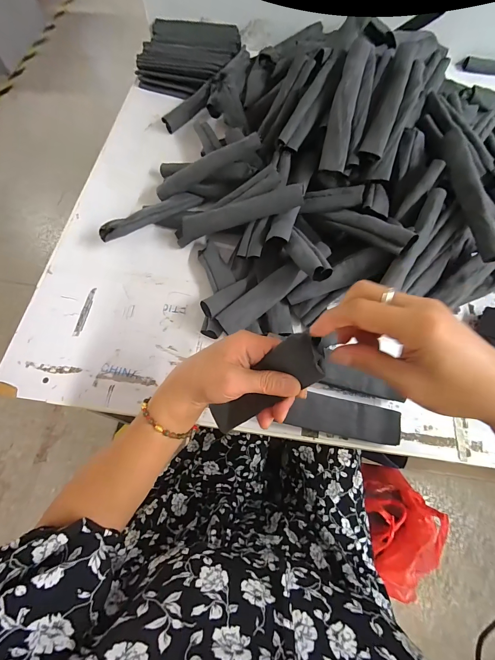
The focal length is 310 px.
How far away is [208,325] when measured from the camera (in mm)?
437

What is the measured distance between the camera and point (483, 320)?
44.1cm

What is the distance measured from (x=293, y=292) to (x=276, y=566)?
12.46 inches

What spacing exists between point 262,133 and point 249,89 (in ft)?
0.647

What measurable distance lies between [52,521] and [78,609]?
0.103 metres

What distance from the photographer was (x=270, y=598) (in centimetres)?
25.8

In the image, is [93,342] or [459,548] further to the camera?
[459,548]

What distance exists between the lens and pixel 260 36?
73.4 cm

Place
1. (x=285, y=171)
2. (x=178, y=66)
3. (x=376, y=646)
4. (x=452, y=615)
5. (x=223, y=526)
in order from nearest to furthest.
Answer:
(x=376, y=646), (x=223, y=526), (x=285, y=171), (x=178, y=66), (x=452, y=615)

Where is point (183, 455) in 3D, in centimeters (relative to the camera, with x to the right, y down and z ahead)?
(-11.6, 22.7, 56.5)

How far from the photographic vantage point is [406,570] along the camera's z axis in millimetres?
738

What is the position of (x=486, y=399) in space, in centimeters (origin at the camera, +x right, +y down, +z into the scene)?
(14.9, 4.3, 19.5)

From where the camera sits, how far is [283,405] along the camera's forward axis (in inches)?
11.51

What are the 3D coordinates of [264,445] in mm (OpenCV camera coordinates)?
(30, 211, 566)

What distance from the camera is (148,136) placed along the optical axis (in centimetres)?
60.8

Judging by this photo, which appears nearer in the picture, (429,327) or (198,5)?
(429,327)

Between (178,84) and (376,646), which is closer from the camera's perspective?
(376,646)

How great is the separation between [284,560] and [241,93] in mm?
772

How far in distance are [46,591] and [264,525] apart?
0.911 feet

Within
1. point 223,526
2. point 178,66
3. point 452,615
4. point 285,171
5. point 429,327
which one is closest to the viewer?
point 429,327

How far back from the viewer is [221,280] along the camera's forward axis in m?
0.470

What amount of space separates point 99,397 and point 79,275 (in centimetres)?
20.3

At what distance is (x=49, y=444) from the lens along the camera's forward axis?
1.113 metres
